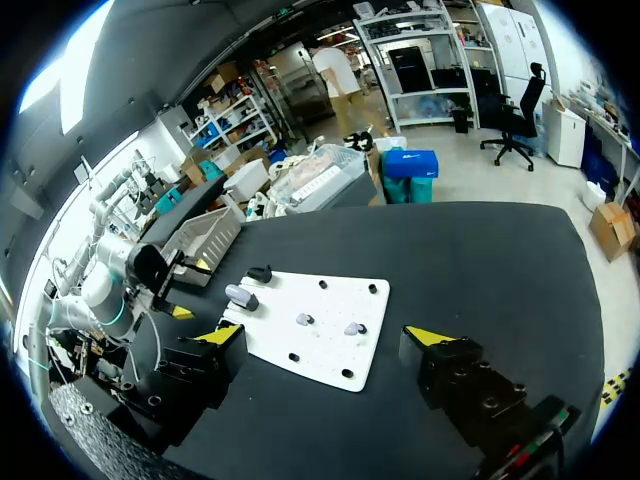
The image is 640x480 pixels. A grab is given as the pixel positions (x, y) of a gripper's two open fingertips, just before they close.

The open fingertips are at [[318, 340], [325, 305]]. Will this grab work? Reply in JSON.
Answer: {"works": false, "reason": "misses"}

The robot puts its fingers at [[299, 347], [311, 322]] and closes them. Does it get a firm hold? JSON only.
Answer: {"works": false, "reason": "finger_hits_object"}

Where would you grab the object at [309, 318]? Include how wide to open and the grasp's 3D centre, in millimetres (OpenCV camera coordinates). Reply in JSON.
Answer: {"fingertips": [[302, 332], [311, 310]], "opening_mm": 36, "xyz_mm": [-25, 102, 293]}

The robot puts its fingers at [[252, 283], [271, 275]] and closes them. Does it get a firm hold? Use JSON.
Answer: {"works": false, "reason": "finger_hits_object"}

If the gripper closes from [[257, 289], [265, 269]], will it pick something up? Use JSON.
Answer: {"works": true}

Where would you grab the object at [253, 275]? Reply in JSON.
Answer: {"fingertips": [[248, 280], [276, 277]]}

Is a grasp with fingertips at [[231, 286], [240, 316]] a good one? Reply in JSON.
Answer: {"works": false, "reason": "slips"}

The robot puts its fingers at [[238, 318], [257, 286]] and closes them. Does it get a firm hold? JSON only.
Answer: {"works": true}

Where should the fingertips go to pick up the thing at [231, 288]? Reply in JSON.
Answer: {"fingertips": [[239, 312], [251, 289]]}

